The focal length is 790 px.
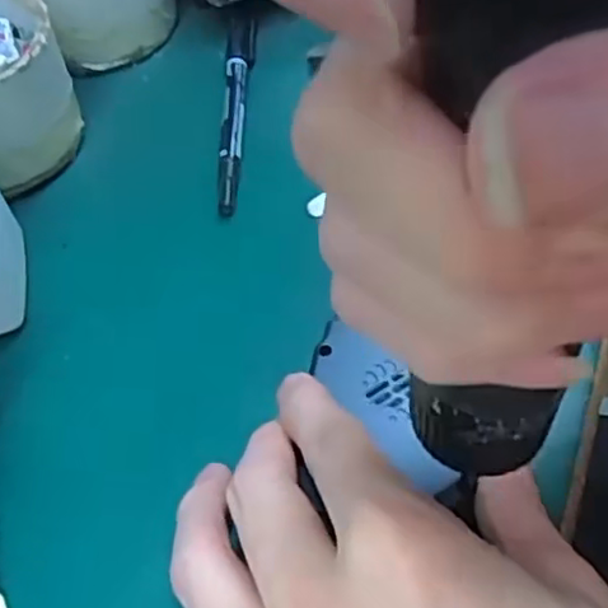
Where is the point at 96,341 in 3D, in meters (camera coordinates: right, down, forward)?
(-0.079, 0.014, 0.299)

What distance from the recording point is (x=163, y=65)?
0.39 metres

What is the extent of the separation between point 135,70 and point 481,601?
0.31 m

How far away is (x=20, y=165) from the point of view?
329 mm

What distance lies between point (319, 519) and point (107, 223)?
187 mm

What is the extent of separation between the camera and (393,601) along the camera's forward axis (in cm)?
16.5

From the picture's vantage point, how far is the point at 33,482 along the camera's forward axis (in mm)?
264

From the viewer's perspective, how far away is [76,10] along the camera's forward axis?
0.36 metres

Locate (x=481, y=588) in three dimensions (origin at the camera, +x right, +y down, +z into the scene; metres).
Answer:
(0.036, 0.058, 0.168)

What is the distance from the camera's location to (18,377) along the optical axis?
0.29 m

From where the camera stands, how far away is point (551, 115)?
0.278ft

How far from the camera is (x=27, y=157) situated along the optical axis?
328 mm

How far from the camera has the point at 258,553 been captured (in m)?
0.20

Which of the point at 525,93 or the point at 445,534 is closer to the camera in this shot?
the point at 525,93

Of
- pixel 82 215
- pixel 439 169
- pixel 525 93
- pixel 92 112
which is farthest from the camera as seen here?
pixel 92 112

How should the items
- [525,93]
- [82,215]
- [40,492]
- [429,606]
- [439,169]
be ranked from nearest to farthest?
1. [525,93]
2. [439,169]
3. [429,606]
4. [40,492]
5. [82,215]

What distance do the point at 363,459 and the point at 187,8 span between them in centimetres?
31.1

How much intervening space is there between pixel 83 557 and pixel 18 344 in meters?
0.09

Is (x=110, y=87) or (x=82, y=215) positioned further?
(x=110, y=87)

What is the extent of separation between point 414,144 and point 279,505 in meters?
0.12

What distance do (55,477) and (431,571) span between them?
0.15 m

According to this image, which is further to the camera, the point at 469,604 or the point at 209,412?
the point at 209,412

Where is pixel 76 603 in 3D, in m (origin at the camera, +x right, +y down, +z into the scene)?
(-0.069, 0.090, 0.243)
